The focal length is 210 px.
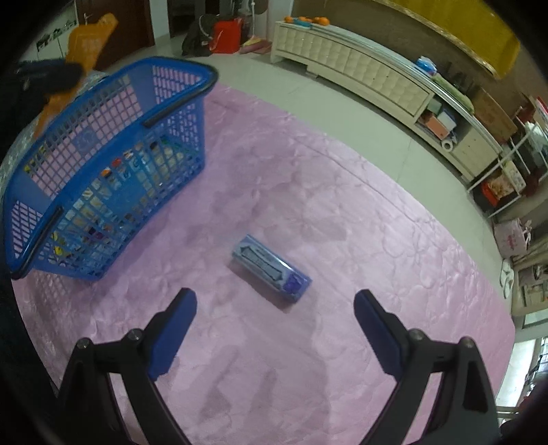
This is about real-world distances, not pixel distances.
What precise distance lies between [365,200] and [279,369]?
230 mm

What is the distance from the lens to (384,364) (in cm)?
6.8

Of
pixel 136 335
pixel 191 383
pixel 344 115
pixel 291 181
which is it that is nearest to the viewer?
pixel 136 335

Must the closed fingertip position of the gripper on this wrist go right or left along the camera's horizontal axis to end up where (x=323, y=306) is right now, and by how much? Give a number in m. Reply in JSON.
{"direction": "right", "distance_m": 0.049}

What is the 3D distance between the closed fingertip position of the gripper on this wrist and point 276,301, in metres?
0.080

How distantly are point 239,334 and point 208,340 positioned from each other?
3.2cm

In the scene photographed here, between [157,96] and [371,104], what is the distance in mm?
1390

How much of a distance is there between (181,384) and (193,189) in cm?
22.4

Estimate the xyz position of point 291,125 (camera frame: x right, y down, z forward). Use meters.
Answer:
(0.026, -0.170, 0.303)

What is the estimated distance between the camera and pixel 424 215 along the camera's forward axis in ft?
0.875

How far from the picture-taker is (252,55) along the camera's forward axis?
4.141ft

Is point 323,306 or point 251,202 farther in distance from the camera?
point 251,202

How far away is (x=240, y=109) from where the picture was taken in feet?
1.011

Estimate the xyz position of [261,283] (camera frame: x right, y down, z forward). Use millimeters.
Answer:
(-14, 52, 207)

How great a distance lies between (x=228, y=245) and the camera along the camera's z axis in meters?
0.219

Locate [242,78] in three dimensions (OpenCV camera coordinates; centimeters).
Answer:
(-21.5, -100.5, 108.5)

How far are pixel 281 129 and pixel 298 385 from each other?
33.9 centimetres

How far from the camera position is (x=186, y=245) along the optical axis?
213mm

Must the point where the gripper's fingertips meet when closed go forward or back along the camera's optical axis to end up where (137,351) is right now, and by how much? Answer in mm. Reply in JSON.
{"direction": "back", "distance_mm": 73}

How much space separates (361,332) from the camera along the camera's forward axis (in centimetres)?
19.7

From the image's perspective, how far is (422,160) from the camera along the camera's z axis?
0.968 m

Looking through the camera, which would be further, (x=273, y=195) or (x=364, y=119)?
(x=364, y=119)

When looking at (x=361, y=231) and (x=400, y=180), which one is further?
(x=400, y=180)

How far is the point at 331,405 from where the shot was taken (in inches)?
6.33

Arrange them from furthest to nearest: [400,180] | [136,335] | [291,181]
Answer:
[400,180] → [291,181] → [136,335]

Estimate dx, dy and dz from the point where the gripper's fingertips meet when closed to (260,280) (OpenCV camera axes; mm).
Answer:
(-16, 12, 79)

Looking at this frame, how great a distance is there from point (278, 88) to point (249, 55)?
2.180 ft
